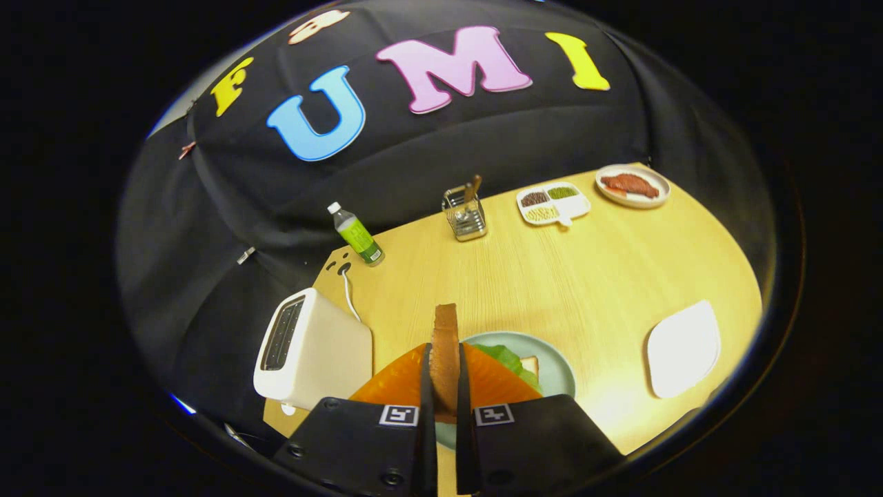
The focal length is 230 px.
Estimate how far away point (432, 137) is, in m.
0.532
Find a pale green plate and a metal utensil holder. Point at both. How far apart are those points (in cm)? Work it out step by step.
Pale green plate: pixel (555, 362), depth ≈ 22.6 cm
Metal utensil holder: pixel (465, 214), depth ≈ 46.4 cm
Difference across the image ≈ 26.8 cm
Depth difference = 46.4 - 22.6 = 23.8 cm
Distance = sqrt(difference across the image^2 + depth difference^2) = sqrt(26.8^2 + 23.8^2) = 35.8 cm
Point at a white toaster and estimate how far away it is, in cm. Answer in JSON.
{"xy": [310, 352], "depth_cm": 21.2}
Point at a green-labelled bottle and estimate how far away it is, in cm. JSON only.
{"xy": [356, 235], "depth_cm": 54.0}
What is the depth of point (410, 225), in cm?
70.6
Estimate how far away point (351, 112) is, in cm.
46.2
